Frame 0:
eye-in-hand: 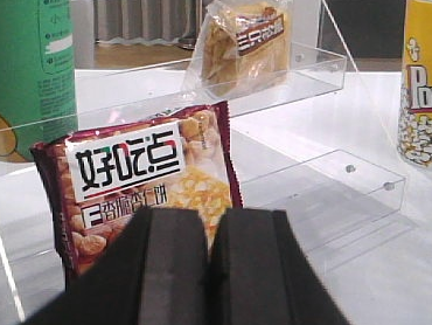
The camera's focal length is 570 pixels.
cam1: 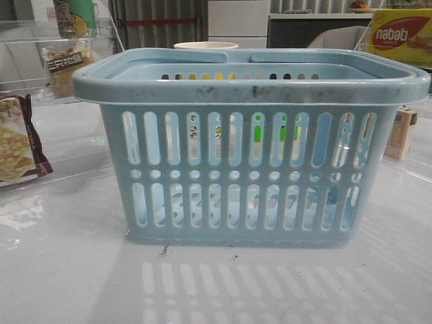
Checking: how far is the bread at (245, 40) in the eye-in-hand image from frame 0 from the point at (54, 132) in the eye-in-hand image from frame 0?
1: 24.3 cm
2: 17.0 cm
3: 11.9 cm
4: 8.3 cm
2
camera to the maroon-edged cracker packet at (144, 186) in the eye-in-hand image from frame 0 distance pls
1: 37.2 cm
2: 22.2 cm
1
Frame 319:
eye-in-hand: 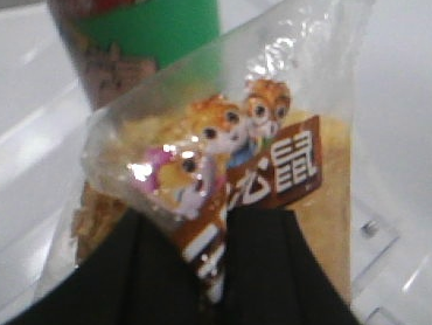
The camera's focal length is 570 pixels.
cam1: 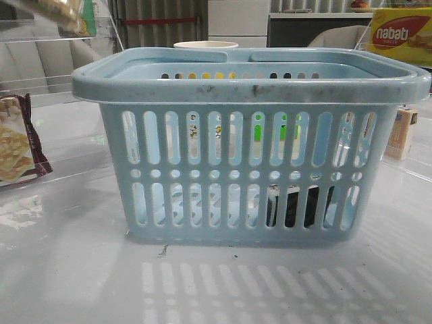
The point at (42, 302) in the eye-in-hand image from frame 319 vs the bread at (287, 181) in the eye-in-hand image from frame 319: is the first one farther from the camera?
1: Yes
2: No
2
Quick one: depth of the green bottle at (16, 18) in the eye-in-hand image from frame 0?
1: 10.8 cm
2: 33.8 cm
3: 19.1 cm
2
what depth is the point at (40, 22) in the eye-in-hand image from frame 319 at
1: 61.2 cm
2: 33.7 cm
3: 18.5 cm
1
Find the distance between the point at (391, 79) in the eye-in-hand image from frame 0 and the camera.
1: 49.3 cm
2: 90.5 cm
2
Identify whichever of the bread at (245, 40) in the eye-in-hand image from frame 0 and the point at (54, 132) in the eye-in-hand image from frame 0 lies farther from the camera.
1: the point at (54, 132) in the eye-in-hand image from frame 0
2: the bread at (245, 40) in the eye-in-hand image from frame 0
2
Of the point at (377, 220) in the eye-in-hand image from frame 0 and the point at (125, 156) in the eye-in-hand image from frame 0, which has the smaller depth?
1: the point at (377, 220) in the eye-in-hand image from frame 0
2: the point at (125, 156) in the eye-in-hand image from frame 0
2
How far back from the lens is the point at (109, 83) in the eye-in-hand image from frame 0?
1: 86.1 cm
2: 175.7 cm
1
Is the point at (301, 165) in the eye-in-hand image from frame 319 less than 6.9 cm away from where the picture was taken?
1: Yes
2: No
2
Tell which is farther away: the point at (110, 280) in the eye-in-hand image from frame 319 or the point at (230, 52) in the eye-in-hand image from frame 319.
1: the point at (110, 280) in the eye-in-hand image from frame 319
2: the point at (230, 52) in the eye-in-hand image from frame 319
2
